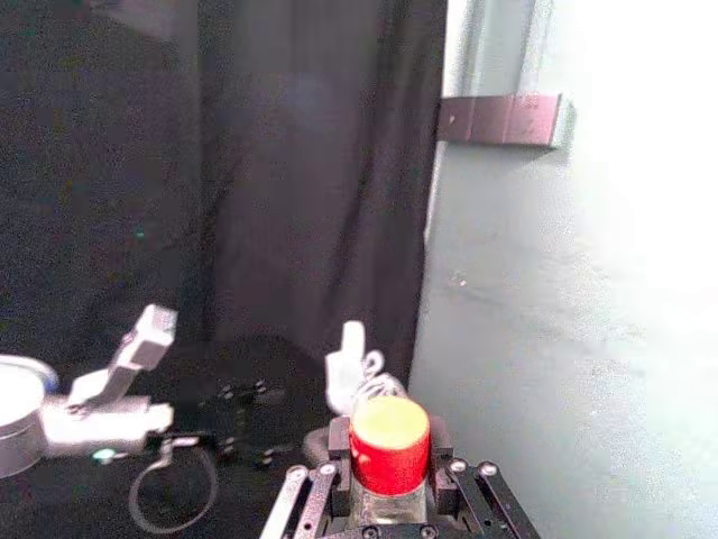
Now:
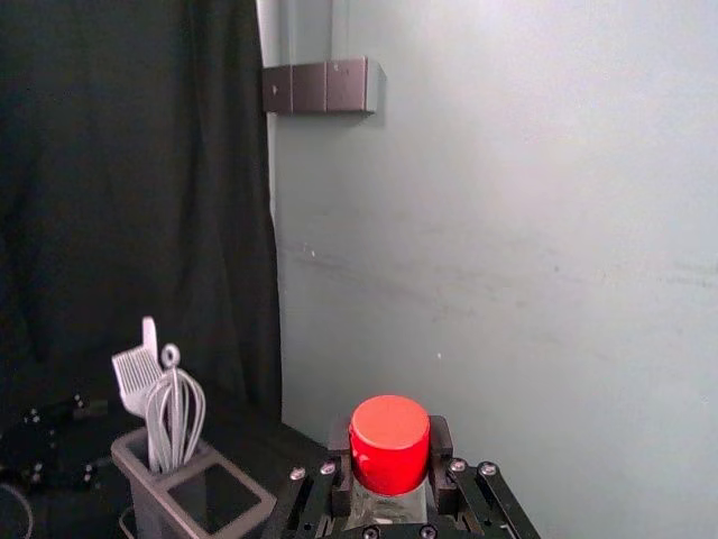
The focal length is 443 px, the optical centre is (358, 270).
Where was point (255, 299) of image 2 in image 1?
[395, 318]
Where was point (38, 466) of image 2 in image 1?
[230, 440]
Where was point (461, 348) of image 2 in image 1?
[622, 411]
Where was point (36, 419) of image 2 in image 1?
[229, 395]
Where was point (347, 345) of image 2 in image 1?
[484, 381]
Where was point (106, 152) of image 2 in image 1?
[292, 163]
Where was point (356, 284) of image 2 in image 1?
[505, 321]
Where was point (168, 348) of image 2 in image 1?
[372, 355]
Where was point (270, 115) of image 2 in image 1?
[441, 142]
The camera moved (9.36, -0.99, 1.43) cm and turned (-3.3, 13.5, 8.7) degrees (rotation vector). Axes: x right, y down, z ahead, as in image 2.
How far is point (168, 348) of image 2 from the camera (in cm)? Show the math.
Same point in image 1: (372, 355)
Lens distortion: small
Corrected for the turn = (372, 355) rotated by (3.3, -13.5, -8.7) degrees = (278, 335)
Shift in x = 278 - 168 = 110 px
Pixels from centre = 278 - 358 = -80 px
Depth = (focal length × move right - pixels from centre × move ahead) / shift = (443 × 9.36 - (-80) × 1.43) / 110 = (4146.48 - (-114.4)) / 110 = 4260.88 / 110 = 38.7 cm
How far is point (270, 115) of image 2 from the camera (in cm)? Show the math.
Same point in image 1: (441, 142)
Lens distortion: small
Corrected for the turn = (441, 142) rotated by (3.3, -13.5, -8.7) degrees = (314, 112)
Shift in x = 314 - 270 = 44 px
Pixels from centre = 314 - 358 = -44 px
Depth = (focal length × move right - pixels from centre × move ahead) / shift = (443 × 9.36 - (-44) × 1.43) / 44 = (4146.48 - (-62.92)) / 44 = 4209.4 / 44 = 95.7 cm
